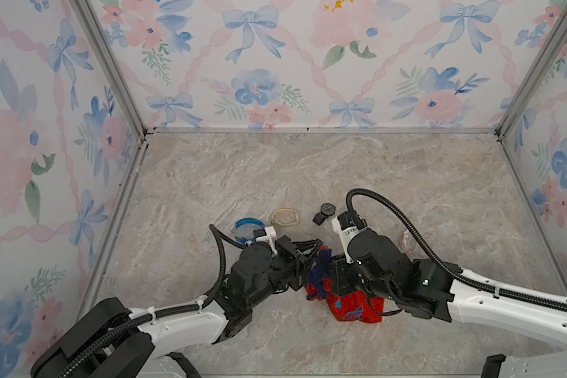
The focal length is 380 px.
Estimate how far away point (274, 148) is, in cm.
118.8
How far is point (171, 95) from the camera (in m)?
1.17
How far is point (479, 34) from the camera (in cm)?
101.9
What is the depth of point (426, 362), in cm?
80.8
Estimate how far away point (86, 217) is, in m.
0.97
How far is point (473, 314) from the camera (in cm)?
52.3
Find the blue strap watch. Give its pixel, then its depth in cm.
(245, 230), 100.7 cm
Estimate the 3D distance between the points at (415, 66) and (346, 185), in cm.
39.6
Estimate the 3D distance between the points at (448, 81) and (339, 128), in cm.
36.5
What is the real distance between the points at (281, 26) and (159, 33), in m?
0.33
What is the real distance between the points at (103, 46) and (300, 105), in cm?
57.4
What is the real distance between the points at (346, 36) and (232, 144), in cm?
47.5
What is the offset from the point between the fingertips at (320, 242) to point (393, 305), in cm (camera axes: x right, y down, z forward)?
17.3, 15.8, 6.5
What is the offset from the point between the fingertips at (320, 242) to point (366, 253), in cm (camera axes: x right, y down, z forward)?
5.7, -2.8, -23.8
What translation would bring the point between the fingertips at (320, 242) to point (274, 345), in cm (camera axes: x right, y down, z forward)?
-10.0, 22.7, 1.1
